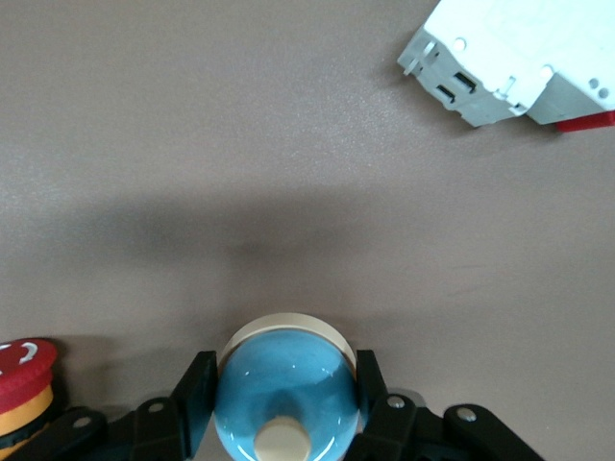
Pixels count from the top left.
- What's the depth of the spot at pixel (110, 354) in this frame? Tell me briefly.
- The depth is 16.3 centimetres.
- For the log: distance between the spot at pixel (186, 376) and the spot at pixel (532, 309)? Tell me briefly.
- 14.6 centimetres
- What's the distance from my viewpoint to the spot at pixel (192, 202)? Tell me briefly.
- It's roughly 15.3 centimetres from the lens.
- distance from camera to the spot at pixel (95, 359)? Tell me briefly.
- It's 16.4 centimetres away.
- how much further back is the spot at pixel (33, 284) compared to the spot at pixel (228, 439)
Tell me briefly.
- The spot at pixel (33, 284) is farther by 3.1 centimetres.
- please estimate depth for the spot at pixel (186, 376)
Tell me briefly.
- 13.4 centimetres.
- I'd like to know the distance between the spot at pixel (228, 439) and the spot at pixel (192, 202). Tell me briefly.
- Around 9.0 centimetres.
- So how far away from us is the spot at pixel (532, 309) in this picture? Tell me briefly.
- It's roughly 16.1 centimetres from the lens.
